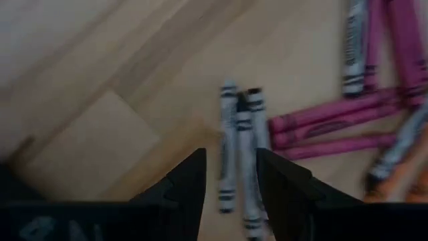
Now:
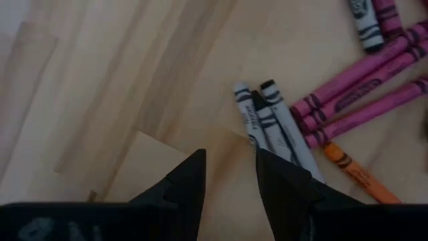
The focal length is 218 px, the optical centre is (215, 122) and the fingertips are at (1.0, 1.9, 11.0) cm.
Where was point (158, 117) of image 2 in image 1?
[136, 83]
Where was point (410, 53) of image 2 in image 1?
[376, 110]
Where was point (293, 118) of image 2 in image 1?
[268, 130]
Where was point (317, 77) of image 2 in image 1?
[298, 102]
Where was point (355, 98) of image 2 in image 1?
[325, 131]
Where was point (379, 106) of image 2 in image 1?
[340, 145]
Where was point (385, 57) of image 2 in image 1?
[357, 105]
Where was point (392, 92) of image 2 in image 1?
[352, 137]
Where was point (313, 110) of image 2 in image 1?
[287, 129]
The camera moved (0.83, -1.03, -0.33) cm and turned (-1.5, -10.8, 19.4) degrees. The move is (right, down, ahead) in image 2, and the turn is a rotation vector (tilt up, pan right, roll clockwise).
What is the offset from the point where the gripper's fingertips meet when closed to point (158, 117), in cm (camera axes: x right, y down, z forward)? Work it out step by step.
Same point in image 1: (136, 83)
Lens distortion: small
With the camera's turn undone = (136, 83) rotated by (1.5, 10.8, -19.4) degrees = (170, 100)
Parallax in y = 100 - 117 = -17 px
Pixels from centre = 100 - 122 = -22 px
Depth = (focal length × move down - pixels from centre × move ahead) / parallax = (218 × (-1.03) - (-22) × (-0.33)) / (-17) = (-224.54 - 7.26) / (-17) = -231.8 / (-17) = 13.6 cm
Right of the camera = (x - centre x) × depth / focal length = (158 - 215) × 13.6 / 218 = -3.6 cm
Down from the camera = (y - centre y) × depth / focal length = (117 - 122) × 13.6 / 218 = -0.3 cm
From the fingertips = (right, down, depth) - fingertips = (-3.6, -0.3, 13.6) - (1.0, 1.9, 11.0) = (-4.6, -2.2, 2.6) cm
Between the fingers? no
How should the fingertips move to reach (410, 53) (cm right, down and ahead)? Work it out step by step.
Same point in image 1: (376, 110)
Lens distortion: small
With the camera's turn undone = (376, 110) rotated by (1.5, 10.8, -19.4) degrees = (433, 31)
Parallax in x = 433 - 410 = 23 px
Pixels from centre = 433 - 215 = 218 px
Depth = (focal length × move right - pixels from centre × move ahead) / parallax = (218 × 0.83 - 218 × (-0.33)) / 23 = (180.94 - (-71.94)) / 23 = 252.88 / 23 = 11.0 cm
Right of the camera ≈ 10.0 cm
Down from the camera ≈ -3.6 cm
From the fingertips = (right, down, depth) - fingertips = (10.0, -3.6, 11.0) - (1.0, 1.9, 11.0) = (9.0, -5.5, 0.0) cm
Between the fingers? no
